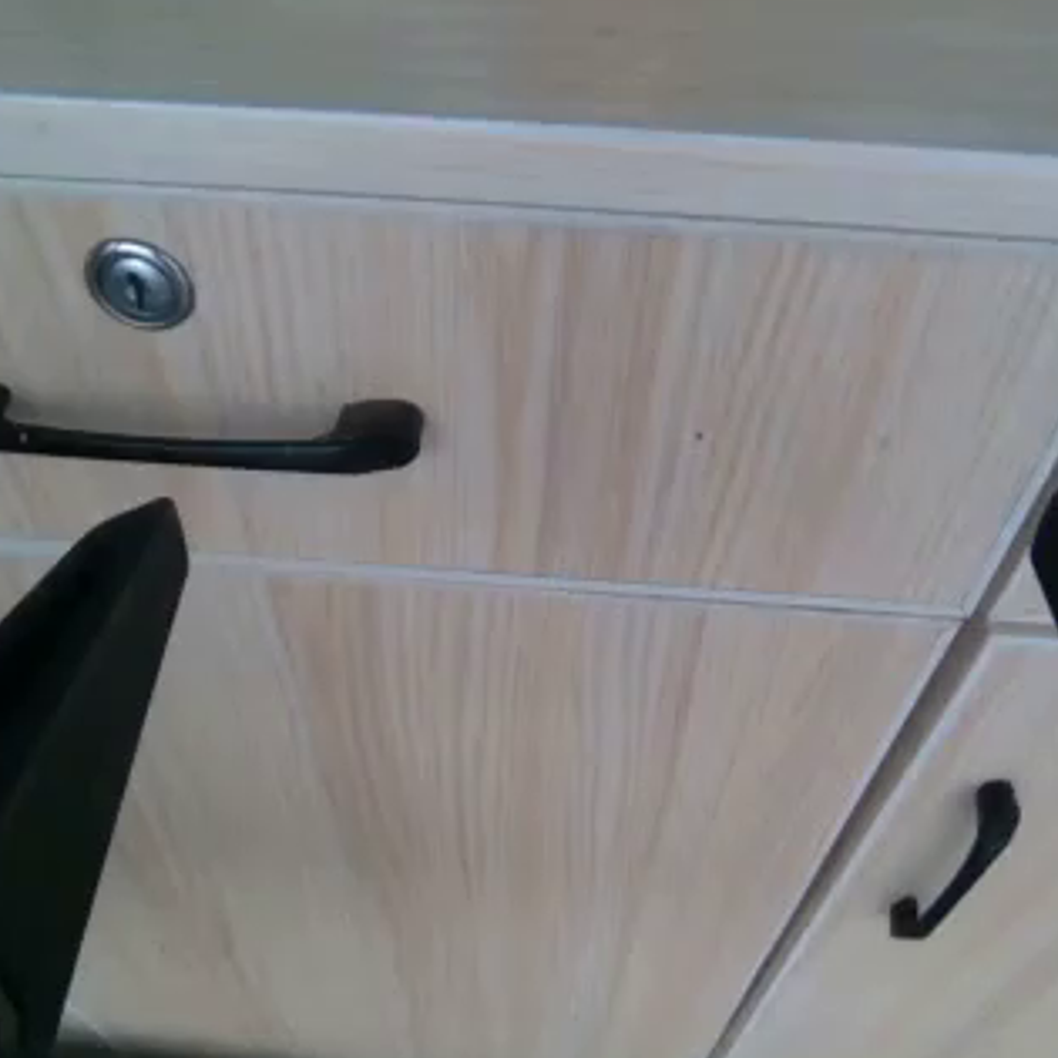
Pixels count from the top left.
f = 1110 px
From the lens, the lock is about 275 mm away.
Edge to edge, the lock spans 26 mm.
